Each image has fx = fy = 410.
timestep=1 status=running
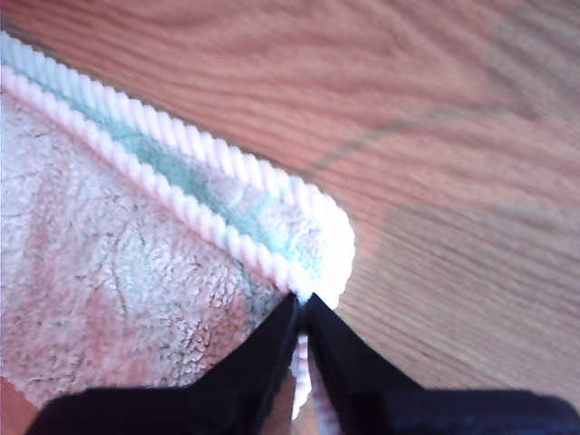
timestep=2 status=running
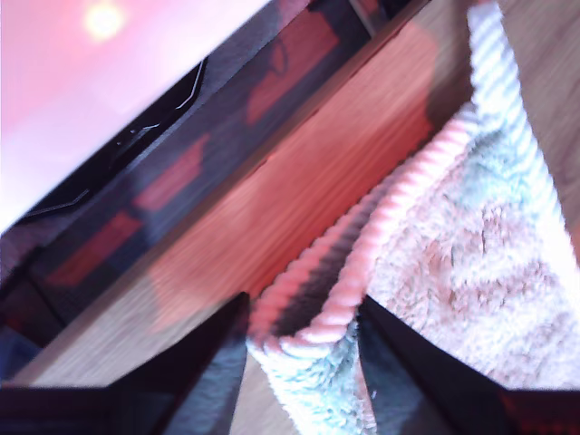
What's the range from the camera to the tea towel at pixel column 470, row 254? 15.9 centimetres.
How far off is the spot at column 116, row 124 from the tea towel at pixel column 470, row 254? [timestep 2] 13.1 centimetres.
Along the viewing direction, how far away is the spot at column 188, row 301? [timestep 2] 12.3 centimetres.
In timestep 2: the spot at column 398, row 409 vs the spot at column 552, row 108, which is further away The spot at column 552, row 108.
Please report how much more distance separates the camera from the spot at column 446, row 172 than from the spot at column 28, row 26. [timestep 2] 4.8 centimetres.
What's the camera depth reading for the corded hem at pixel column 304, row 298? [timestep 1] 12.4 centimetres.
